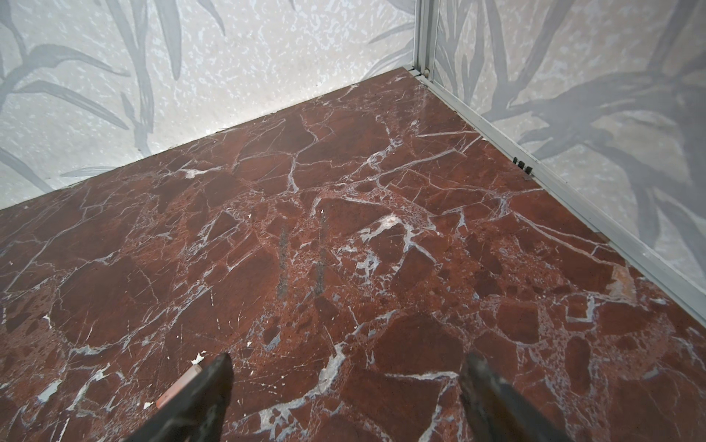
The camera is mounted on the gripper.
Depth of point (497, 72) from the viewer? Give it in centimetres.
38.4

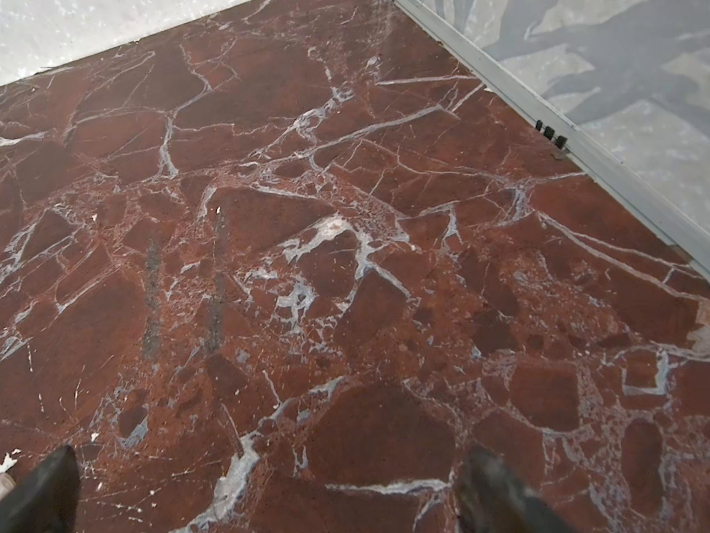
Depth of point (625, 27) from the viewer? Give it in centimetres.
34.4

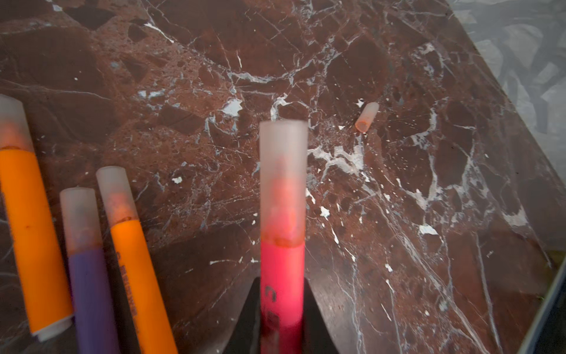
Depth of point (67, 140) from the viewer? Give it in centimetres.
13.4

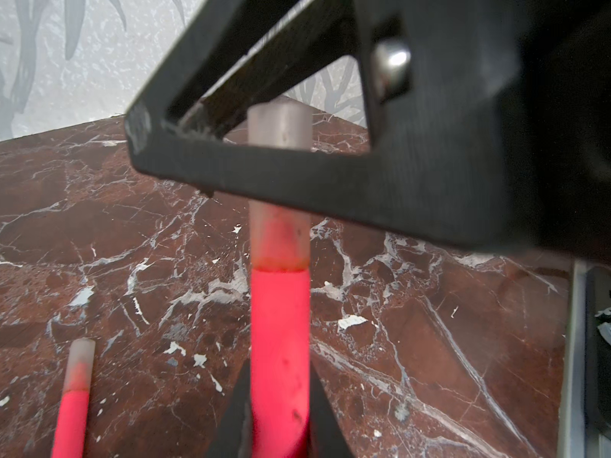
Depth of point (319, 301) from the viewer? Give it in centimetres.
24.9

